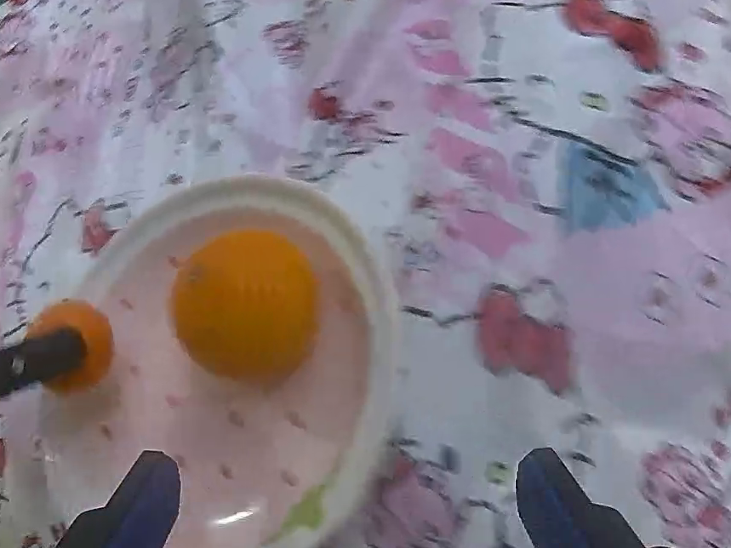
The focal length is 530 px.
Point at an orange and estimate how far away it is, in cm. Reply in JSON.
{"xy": [242, 300], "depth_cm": 19.4}
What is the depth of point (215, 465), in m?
0.228
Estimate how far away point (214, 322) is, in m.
0.196
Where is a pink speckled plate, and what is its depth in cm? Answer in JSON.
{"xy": [276, 465], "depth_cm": 21.6}
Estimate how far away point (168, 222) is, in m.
0.264
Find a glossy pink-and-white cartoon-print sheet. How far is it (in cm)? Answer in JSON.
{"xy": [668, 88], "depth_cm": 18.5}
